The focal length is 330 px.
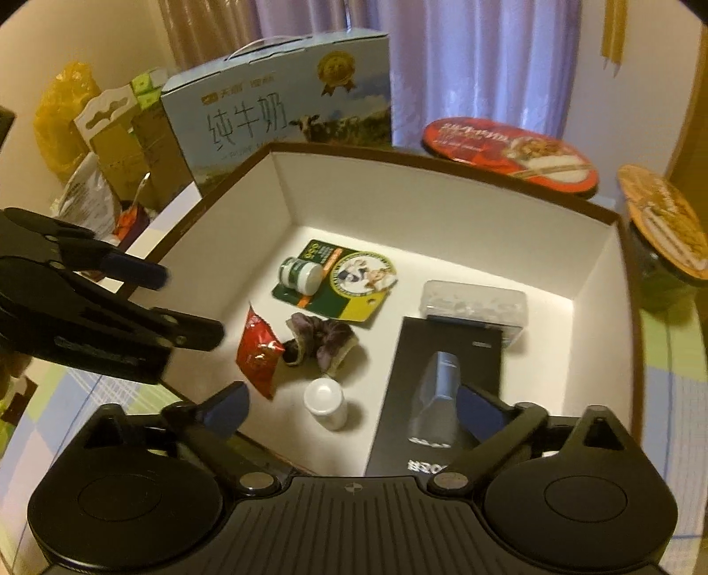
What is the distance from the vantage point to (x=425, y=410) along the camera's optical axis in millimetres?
205

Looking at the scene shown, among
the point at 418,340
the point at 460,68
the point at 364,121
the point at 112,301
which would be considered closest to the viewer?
the point at 112,301

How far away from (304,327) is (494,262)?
0.193 meters

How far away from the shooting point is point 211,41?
1.139m

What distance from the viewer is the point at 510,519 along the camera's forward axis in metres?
0.043

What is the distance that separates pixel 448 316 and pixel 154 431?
20.8cm

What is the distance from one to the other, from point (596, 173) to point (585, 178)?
0.029 m

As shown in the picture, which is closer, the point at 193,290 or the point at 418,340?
the point at 418,340

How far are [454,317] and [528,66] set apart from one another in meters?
1.131

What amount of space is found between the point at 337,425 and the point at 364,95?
373 mm

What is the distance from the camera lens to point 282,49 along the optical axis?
11.29 inches

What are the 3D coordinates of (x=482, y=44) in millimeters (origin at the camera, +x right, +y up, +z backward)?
(451, 906, -813)

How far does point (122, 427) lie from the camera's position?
0.226 ft

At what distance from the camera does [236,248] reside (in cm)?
31.6

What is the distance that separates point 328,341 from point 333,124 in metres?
0.282

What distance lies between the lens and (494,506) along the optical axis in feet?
0.154

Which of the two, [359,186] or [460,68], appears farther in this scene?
[460,68]

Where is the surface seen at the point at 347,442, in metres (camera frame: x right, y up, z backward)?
(-0.004, -0.106, -0.242)

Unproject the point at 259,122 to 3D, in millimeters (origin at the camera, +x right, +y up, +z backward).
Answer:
(-109, 216, -336)

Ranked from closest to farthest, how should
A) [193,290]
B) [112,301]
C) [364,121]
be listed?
[112,301], [193,290], [364,121]

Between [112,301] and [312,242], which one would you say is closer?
[112,301]

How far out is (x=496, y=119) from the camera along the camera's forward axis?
3.374 ft

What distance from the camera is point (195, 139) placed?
0.319 metres
